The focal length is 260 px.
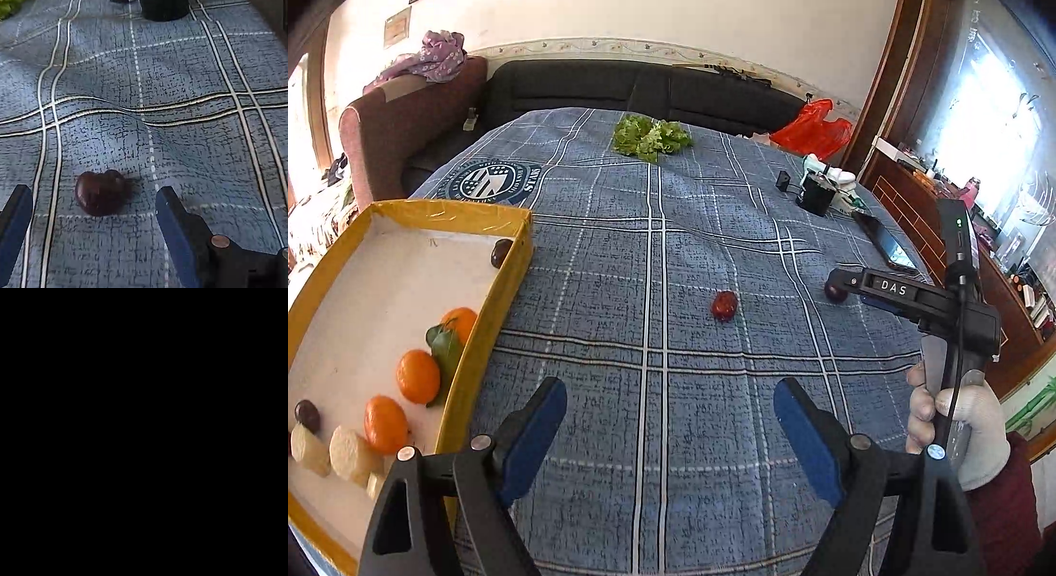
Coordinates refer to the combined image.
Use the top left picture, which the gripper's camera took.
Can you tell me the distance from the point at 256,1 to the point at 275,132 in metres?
0.173

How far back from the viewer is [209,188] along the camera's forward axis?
0.133 m

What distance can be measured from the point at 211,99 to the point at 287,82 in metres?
0.069

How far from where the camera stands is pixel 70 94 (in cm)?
18.1

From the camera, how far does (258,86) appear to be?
0.180m

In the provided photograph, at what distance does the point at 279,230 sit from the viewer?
12.4 cm

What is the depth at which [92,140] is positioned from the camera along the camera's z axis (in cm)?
16.5

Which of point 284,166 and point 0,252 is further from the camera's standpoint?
point 284,166

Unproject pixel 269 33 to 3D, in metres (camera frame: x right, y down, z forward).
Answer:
(0.128, -0.102, 0.209)

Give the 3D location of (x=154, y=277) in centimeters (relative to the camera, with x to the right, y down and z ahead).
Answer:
(0.9, 7.2, 12.5)

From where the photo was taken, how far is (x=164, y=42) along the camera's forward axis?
21.6 centimetres

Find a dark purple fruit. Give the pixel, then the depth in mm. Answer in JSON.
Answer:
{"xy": [101, 194], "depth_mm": 136}

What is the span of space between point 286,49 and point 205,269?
20.8 cm

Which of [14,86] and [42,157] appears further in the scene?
[14,86]

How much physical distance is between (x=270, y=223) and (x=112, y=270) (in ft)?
0.301

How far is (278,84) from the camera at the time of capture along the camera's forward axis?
17.8 centimetres

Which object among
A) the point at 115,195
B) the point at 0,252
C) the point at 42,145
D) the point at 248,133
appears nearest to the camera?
the point at 0,252

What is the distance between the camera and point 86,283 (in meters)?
0.126
